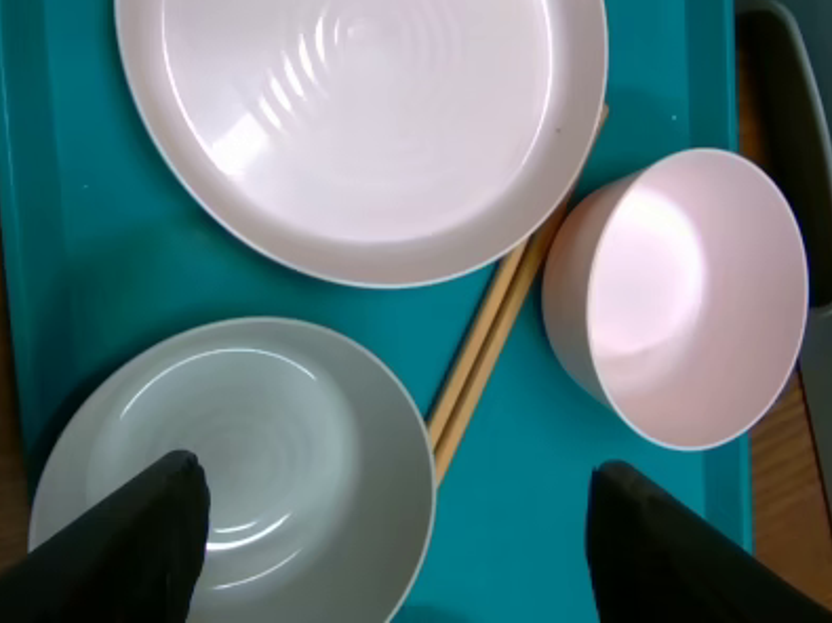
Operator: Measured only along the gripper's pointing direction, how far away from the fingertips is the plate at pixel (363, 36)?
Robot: 7.6 inches
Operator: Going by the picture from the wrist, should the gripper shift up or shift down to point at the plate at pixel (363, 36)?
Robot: up
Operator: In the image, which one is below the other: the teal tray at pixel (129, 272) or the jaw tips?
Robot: the jaw tips
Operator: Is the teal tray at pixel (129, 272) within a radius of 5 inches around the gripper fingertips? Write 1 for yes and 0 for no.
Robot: 0
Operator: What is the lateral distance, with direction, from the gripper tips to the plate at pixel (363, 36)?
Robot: 0.5 inches to the left
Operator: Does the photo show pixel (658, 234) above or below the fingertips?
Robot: above
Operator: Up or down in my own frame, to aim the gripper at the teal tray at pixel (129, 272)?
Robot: down
